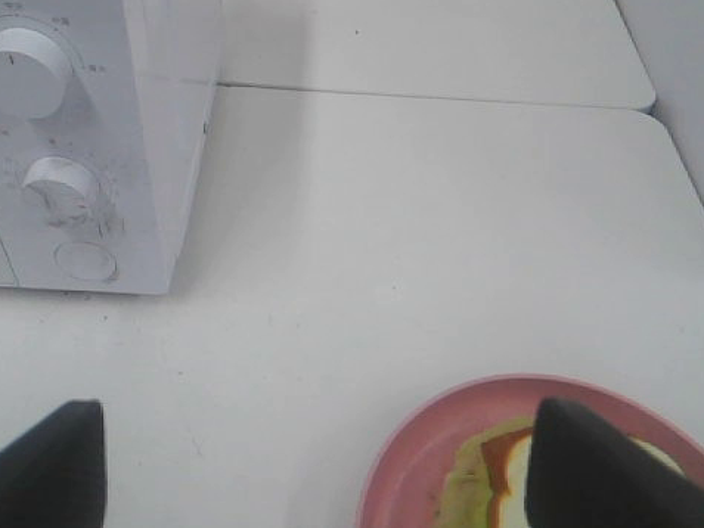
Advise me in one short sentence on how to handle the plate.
Grip it by the rim and keep it level so that nothing slides off.
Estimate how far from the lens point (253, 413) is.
42.8cm
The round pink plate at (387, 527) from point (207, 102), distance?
34.0cm
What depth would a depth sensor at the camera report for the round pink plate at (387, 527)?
38.5cm
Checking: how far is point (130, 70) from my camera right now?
33.4cm
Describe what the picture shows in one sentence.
A gripper's two dark fingers are over a white surface, with a pink plate holding a yellow and brown food-like item at the lower right and a grey panel with round knobs at the upper left.
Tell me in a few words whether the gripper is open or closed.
It is open.
